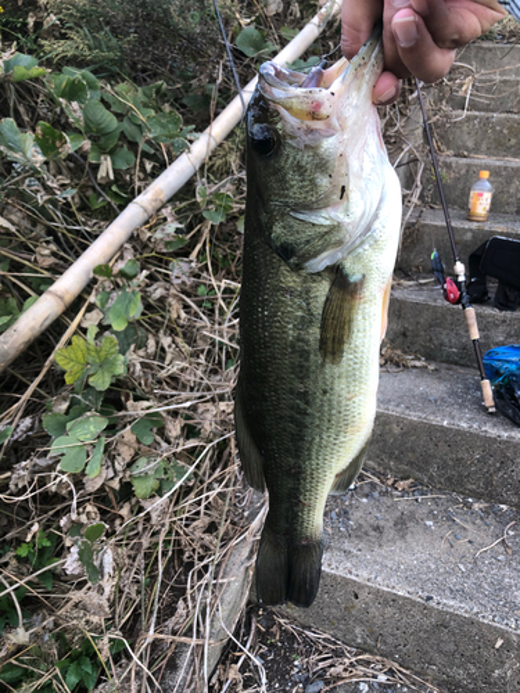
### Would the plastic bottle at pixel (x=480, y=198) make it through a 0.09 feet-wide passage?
No.

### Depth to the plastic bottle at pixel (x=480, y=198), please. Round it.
The plastic bottle at pixel (x=480, y=198) sits about 5 feet away.

